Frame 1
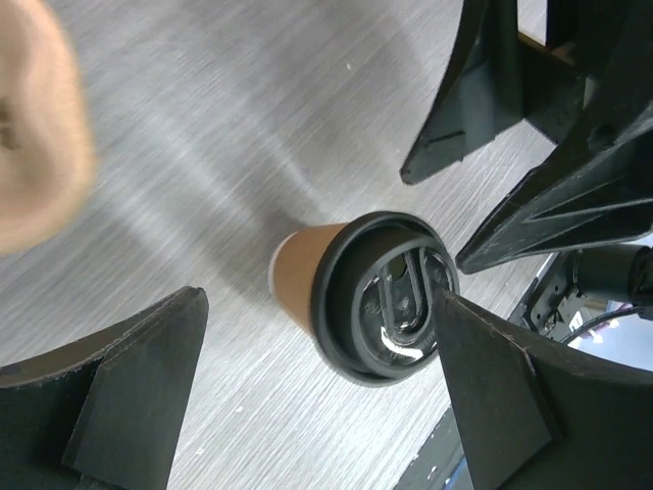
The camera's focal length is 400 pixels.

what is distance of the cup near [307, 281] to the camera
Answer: About 7.8 in from the camera.
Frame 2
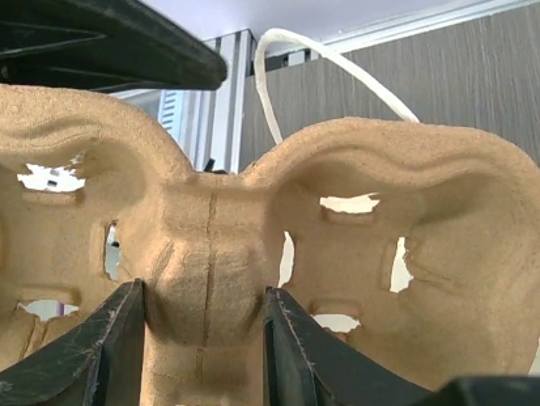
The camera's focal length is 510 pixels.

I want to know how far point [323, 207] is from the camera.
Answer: Approximately 7.2 in.
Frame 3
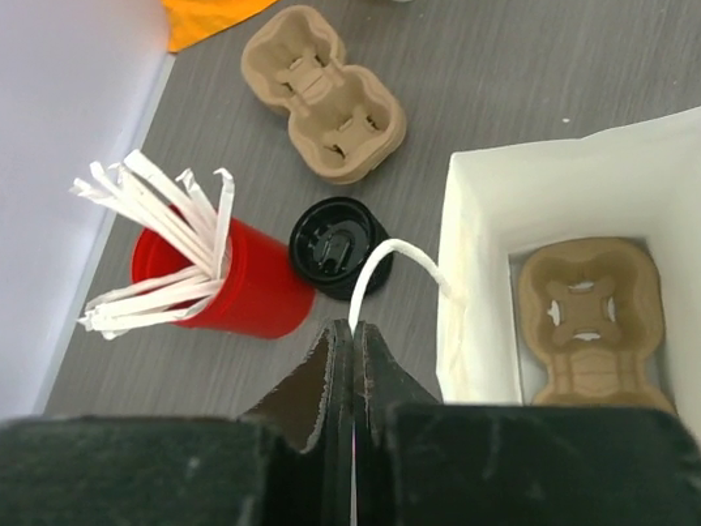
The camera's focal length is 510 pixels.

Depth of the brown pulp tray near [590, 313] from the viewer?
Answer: 16.9 in or so.
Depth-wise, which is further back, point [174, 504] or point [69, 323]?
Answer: My answer is point [69, 323].
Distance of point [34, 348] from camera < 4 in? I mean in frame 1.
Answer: no
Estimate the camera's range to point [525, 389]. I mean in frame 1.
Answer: It's about 3.2 in away.
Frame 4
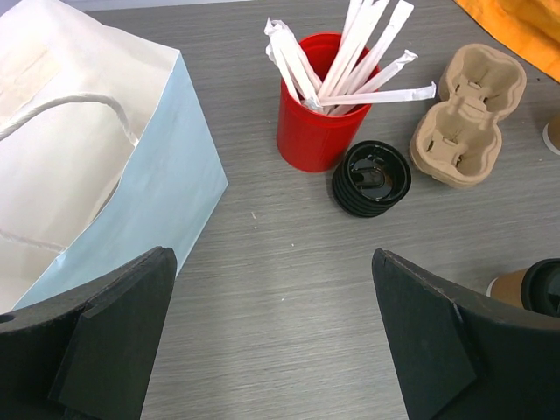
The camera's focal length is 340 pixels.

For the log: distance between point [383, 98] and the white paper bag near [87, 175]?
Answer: It comes to 12.6 in.
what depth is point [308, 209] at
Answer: Its depth is about 18.9 in.
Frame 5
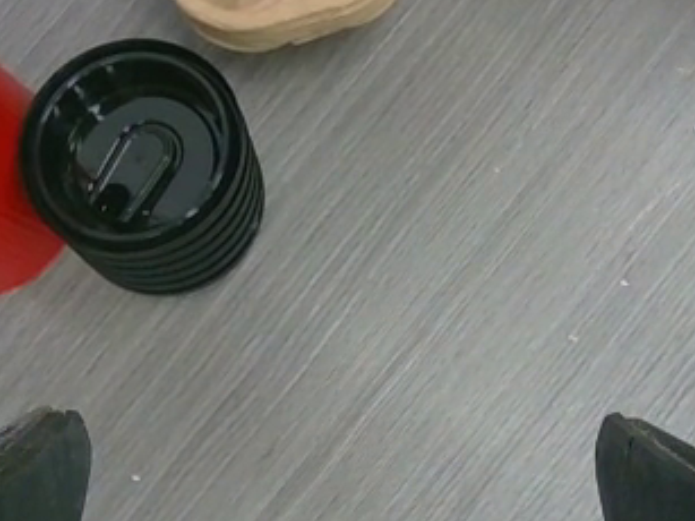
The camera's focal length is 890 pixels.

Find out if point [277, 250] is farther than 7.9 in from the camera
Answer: yes
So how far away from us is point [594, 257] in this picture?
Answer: That's 16.0 in.
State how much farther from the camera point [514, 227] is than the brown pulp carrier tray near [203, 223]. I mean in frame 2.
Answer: By about 0.9 in.
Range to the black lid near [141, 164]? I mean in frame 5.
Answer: That's 14.4 in.
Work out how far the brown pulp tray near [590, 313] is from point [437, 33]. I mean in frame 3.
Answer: Around 13.4 in, point to point.
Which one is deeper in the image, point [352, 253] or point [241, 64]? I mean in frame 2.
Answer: Point [241, 64] is farther.
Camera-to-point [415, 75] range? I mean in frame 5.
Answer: I'd estimate 16.8 in.
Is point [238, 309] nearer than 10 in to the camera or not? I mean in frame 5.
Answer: no
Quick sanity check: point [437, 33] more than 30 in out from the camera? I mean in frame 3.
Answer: no
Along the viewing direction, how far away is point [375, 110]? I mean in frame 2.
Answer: The depth is 22.7 in.
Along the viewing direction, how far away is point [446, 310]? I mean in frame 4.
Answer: I'd say 3.3 in.
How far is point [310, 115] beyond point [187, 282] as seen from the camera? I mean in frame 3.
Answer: It's 2.8 in deeper.
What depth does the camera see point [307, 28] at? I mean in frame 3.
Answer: Roughly 21.8 in from the viewpoint.
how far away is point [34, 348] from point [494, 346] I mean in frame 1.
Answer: Looks like 8.8 in.
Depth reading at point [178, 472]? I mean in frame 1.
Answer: Looks like 9.9 in.
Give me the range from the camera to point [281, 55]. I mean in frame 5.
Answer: Point [281, 55] sits about 17.1 in away.
